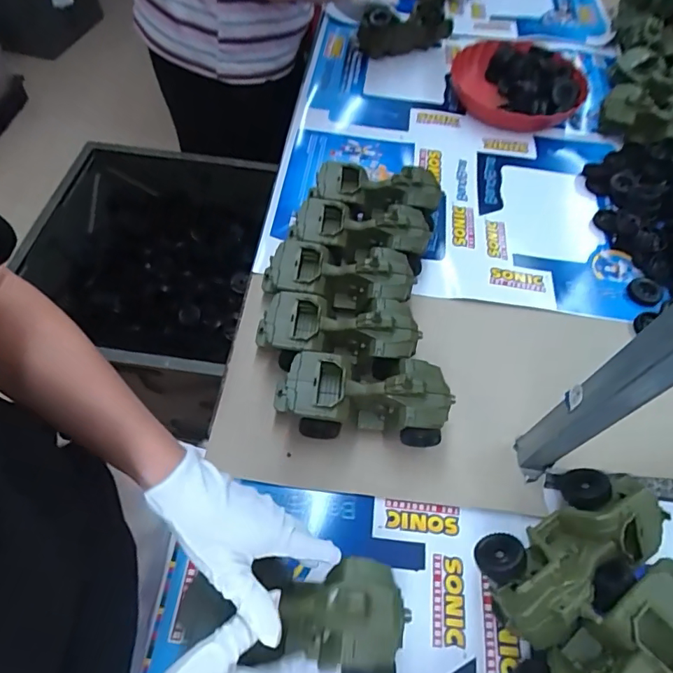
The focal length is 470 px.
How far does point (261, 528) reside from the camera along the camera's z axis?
13.53 inches

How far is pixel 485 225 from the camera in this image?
2.375ft

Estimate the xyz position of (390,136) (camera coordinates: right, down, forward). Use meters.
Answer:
(0.094, -0.353, 0.834)

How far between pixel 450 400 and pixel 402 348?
7.8cm

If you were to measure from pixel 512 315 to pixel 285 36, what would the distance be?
62.1 cm

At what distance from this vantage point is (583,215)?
748 mm

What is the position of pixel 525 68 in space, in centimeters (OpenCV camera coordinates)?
(35.4, -50.1, 88.7)

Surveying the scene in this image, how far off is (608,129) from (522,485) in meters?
0.678

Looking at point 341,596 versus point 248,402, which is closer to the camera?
point 341,596

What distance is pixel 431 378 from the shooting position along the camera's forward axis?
1.702ft

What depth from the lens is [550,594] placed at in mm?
396

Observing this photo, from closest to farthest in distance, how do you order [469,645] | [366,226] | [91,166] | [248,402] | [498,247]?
[469,645]
[248,402]
[366,226]
[498,247]
[91,166]

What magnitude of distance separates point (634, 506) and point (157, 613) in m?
0.444

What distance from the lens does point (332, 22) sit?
37.09 inches

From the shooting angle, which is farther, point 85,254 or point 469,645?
point 85,254

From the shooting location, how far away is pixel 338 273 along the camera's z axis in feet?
1.948

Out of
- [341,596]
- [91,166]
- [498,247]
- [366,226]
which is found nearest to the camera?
[341,596]

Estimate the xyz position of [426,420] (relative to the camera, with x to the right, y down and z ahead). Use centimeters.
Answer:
(9.4, 8.7, 49.5)

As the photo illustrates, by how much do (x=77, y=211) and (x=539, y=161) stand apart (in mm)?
828

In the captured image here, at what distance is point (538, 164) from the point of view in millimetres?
808

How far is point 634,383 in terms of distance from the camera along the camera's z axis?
344mm

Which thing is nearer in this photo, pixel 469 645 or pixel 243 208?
pixel 469 645

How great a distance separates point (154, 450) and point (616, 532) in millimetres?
397
